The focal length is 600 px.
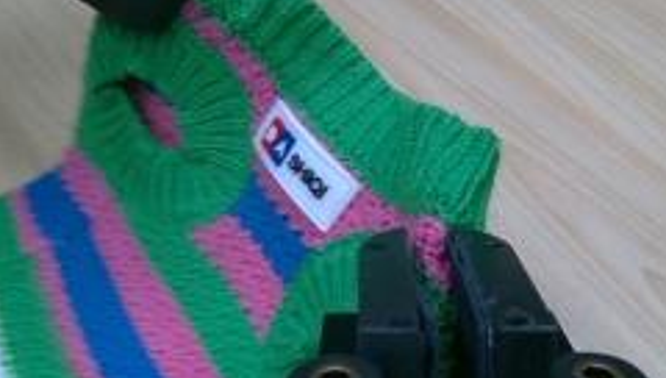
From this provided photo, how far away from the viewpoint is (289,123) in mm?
163

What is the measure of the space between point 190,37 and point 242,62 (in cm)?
1.6

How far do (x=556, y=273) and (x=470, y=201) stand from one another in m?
0.092

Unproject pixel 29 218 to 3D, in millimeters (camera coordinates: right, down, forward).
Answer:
(-97, 10, 200)

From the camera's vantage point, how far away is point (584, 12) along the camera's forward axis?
0.874 feet

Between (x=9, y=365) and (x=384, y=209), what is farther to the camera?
(x=9, y=365)

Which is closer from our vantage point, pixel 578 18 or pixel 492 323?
pixel 492 323

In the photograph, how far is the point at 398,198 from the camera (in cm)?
12.3

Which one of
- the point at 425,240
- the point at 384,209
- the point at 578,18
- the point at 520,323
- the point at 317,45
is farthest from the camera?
the point at 578,18

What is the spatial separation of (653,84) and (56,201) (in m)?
0.226

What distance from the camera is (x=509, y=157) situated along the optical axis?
21.7cm

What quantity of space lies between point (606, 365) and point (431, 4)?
23.3 centimetres

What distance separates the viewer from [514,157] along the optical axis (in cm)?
21.7

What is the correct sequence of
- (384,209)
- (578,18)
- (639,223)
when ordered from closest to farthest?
(384,209), (639,223), (578,18)

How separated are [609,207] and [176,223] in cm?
14.3

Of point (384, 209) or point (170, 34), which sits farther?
point (170, 34)

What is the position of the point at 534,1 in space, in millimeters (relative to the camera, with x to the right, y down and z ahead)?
(91, -84, 272)

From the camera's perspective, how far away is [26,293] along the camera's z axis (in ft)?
0.598

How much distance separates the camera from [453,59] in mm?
250

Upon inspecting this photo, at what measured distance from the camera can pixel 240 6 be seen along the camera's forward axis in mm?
156

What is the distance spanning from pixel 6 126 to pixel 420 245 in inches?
7.35

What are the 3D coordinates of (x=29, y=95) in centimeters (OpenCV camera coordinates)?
(-11.4, -3.5, 24.1)

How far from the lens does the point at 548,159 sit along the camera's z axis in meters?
0.215
